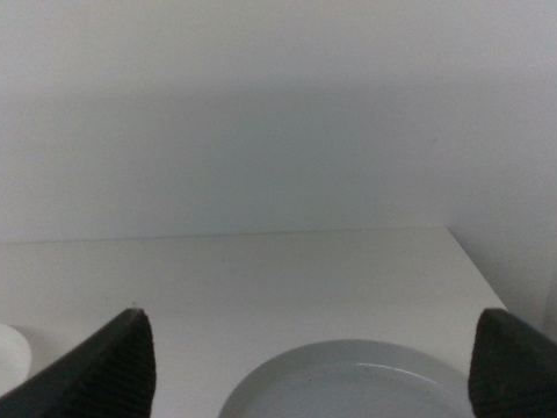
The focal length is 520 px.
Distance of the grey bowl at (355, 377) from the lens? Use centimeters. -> Looks like 39.6 centimeters.
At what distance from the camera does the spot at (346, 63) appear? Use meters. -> I'd estimate 0.585 meters.
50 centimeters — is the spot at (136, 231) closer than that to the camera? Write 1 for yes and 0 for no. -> 0
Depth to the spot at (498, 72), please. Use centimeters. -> Approximately 59.3 centimeters.
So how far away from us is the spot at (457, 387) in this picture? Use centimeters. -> Estimated at 37.3 centimeters.
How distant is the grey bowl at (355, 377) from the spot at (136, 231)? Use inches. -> Approximately 14.4 inches.
